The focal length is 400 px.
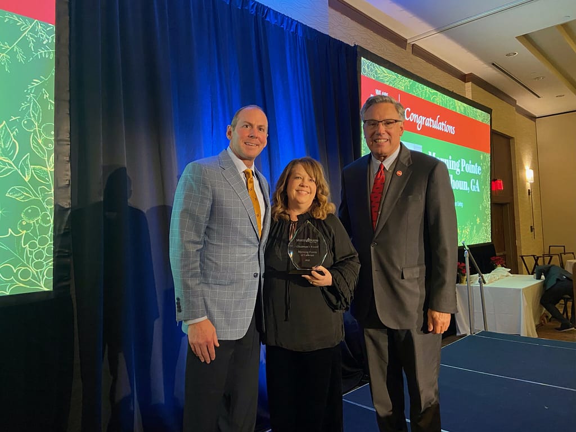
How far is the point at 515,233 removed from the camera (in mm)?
7102

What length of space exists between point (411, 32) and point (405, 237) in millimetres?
3840

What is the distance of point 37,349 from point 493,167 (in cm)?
680

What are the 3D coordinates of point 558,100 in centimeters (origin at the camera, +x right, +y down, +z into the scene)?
(509, -216, 752)

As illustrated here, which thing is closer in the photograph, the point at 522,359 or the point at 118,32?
the point at 118,32

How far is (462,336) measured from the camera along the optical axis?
4473mm

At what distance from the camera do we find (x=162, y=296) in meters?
2.03

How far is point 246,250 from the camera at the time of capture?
1.41m

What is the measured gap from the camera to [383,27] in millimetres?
4273

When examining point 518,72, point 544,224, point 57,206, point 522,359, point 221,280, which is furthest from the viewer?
point 544,224

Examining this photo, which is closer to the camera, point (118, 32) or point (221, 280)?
point (221, 280)

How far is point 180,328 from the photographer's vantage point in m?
2.10

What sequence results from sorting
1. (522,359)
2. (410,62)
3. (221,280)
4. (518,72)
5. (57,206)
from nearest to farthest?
(221,280), (57,206), (522,359), (410,62), (518,72)

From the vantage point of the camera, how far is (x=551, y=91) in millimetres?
7027

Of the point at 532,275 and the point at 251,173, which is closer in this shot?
the point at 251,173

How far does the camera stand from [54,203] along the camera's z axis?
1.71 metres

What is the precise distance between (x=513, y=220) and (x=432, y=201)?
21.6 feet

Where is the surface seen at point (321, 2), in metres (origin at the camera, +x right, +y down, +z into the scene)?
(0.28, -1.81, 3.39)

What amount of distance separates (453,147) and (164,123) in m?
3.83

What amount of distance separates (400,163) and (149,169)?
4.05ft

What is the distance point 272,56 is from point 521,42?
3939mm

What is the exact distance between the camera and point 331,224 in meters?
1.50

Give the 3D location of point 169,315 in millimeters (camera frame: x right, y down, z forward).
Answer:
(-610, 512, 2051)
